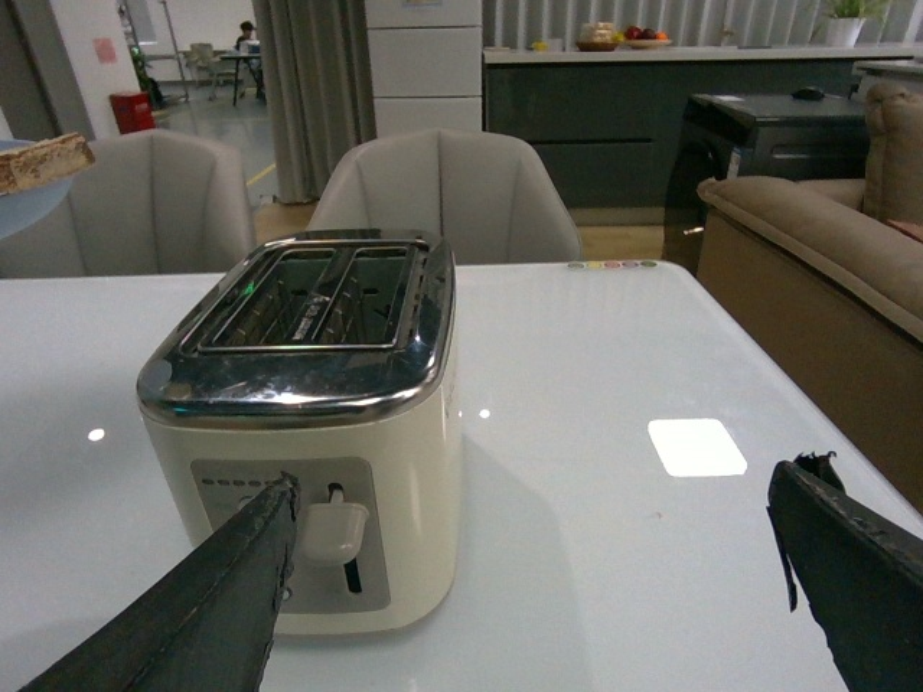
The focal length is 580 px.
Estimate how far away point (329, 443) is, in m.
0.251
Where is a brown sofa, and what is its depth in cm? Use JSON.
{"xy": [822, 245], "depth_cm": 119.7}
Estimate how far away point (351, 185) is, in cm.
98.3
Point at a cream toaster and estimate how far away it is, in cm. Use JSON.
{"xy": [310, 434], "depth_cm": 24.9}
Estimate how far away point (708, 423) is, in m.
0.539
